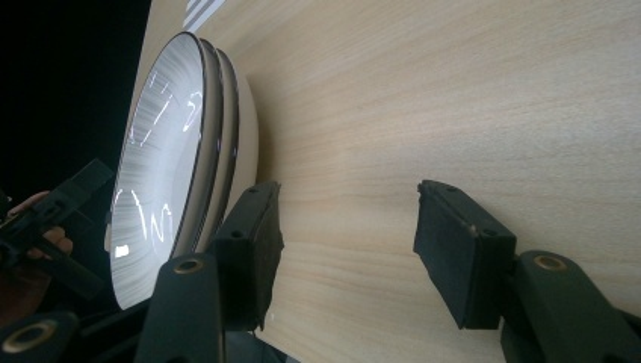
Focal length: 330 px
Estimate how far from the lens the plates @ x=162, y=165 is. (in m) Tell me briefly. Around 0.281 m.
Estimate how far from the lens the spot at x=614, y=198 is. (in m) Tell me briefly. Around 0.080 m.
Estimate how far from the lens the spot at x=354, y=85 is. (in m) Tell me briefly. Around 0.155 m.
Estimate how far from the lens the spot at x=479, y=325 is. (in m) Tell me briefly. Around 0.070 m.
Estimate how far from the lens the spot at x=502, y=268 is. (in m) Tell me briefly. Around 0.066 m.
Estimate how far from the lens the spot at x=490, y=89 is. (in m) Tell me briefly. Around 0.107 m.
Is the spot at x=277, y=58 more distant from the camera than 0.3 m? no
